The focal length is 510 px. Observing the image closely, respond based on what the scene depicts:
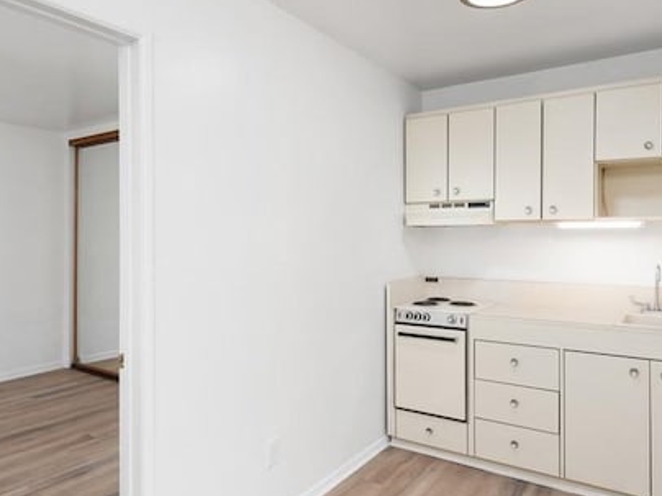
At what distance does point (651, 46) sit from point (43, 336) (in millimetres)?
5722

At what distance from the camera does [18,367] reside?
5114 mm

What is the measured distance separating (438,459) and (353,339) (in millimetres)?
920

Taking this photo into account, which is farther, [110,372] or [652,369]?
[110,372]

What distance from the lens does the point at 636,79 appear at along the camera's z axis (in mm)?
2974

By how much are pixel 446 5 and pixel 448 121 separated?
3.26ft

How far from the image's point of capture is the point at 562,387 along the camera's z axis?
106 inches

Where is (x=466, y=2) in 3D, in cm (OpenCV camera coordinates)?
(62, -112, 229)

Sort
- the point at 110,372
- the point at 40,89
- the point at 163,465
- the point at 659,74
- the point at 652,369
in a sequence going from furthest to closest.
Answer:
the point at 110,372, the point at 40,89, the point at 659,74, the point at 652,369, the point at 163,465

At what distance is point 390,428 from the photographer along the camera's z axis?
3.31 meters

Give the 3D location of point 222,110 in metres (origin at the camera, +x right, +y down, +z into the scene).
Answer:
(-0.45, -0.57, 2.14)

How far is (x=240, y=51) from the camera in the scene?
2.23 metres

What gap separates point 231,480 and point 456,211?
2.04 meters

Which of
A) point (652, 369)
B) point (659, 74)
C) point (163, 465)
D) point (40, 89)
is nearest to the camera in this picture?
point (163, 465)

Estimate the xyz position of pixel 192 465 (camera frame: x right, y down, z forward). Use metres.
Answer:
(-0.53, 0.85, 2.04)

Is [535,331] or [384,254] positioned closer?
[535,331]

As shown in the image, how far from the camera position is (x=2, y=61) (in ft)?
10.7

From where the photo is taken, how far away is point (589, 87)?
9.45 feet

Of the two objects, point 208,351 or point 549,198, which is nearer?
point 208,351

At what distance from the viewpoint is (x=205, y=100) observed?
2.06 meters

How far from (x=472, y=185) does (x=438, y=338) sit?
981mm

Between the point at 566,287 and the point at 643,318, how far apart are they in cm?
48

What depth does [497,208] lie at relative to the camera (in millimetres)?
3114
